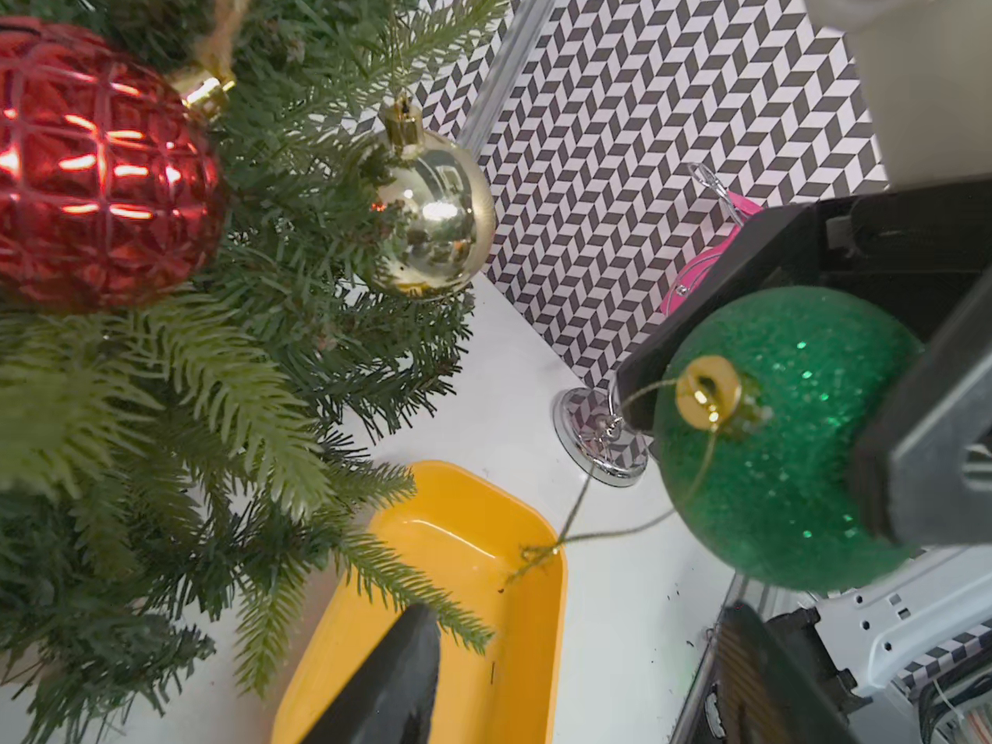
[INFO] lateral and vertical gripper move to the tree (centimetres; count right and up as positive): [-7.1, +1.0]
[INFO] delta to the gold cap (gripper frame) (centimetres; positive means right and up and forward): [+3.2, +3.2, +1.7]
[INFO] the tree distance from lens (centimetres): 13.7
